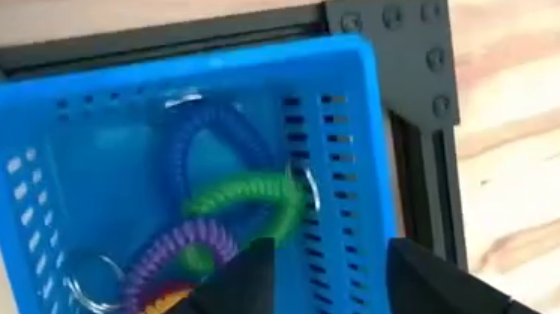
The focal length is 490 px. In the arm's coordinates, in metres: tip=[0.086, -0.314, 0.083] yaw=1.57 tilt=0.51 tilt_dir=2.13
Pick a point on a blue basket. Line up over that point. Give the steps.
Blue basket: at (63, 131)
Going straight down, the gripper lands at: (225, 208)
Gap right in the picture ≈ -0.052 m
Gap up in the picture ≈ 0.028 m
Picture right, in the arm's axes = (cos(yaw), sin(yaw)) = (cos(1.57), sin(1.57)) = (0.001, 1.000)
Picture up, in the arm's axes = (-sin(yaw), cos(yaw)) = (-1.000, 0.001)
Move = gap right × picture right + gap up × picture up = -0.052 × (0.001, 1.000) + 0.028 × (-1.000, 0.001) = (-0.028, -0.052) m
Target = tip + move = (0.086, -0.314) + (-0.028, -0.052) = (0.058, -0.366) m
Distance to move = √((-0.028)² + (-0.052)²) = 0.059 m
Already lined up (within 0.02 m)? 0.059 ≥ 0.02, so no
